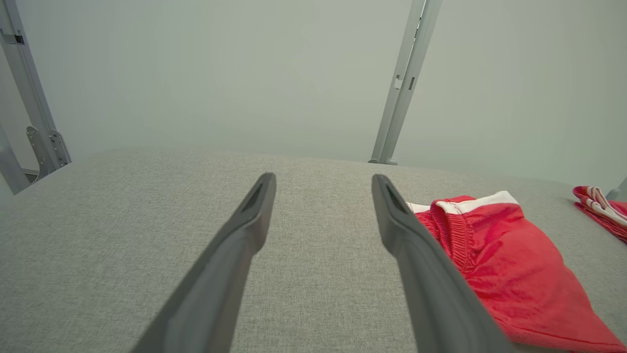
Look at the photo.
Q: Looking at this photo, what's the depth of the spot at <111, 170> in millimeters?
A: 339
Q: Find the depth of the spot at <244, 337>. Give it in millimeters.
A: 174
Q: As seen in the photo, which lies farther from the camera: the spot at <294, 64> or the spot at <50, 219>?
A: spot at <294, 64>
Q: depth of the spot at <412, 288>
Give it in millimeters.
A: 67
Q: Given 260 millimeters, is the spot at <208, 174> nearer the camera than that? (Y/N)
A: N.
Q: Please report the distance between the lens and the spot at <218, 148>. Give it in millimeters.
A: 750
